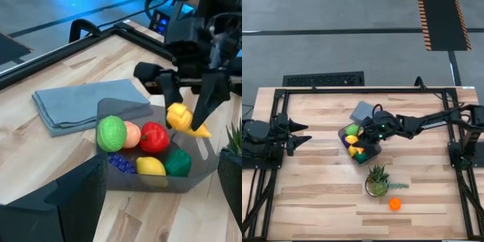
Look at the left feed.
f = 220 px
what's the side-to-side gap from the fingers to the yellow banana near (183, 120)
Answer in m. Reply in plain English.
0.04 m right to line up with the yellow banana near (183, 120).
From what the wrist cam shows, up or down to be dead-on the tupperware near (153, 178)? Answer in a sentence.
The gripper should go down.
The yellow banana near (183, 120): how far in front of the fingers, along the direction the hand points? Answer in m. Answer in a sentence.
The yellow banana near (183, 120) is 0.17 m ahead.
